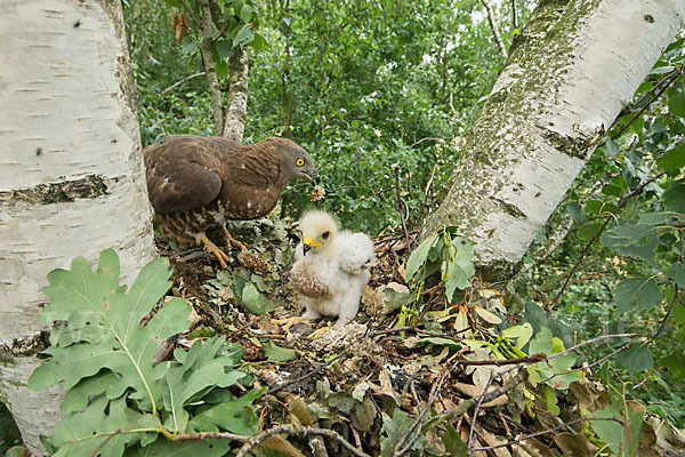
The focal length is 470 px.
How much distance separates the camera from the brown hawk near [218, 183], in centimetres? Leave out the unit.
101.5
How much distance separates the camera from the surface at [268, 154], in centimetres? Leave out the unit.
110.5
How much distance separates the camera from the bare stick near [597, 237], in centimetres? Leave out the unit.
80.8
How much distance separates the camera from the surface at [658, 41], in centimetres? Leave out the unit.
69.3
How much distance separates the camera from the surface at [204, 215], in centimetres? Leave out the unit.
102.8
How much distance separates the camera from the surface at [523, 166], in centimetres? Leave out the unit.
71.6
